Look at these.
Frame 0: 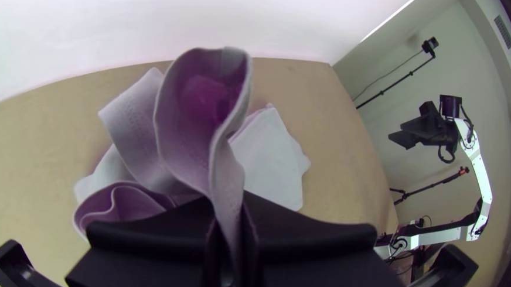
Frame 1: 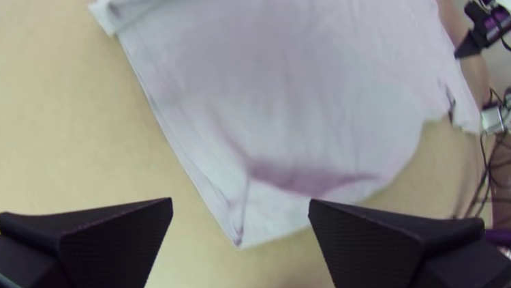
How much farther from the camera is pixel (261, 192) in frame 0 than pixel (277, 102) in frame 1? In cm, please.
10.6 cm
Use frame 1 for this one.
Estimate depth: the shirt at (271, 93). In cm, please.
23.0 cm
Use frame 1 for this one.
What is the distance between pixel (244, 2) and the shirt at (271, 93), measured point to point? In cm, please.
11.8 cm
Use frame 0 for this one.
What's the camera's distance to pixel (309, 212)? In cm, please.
39.7 cm
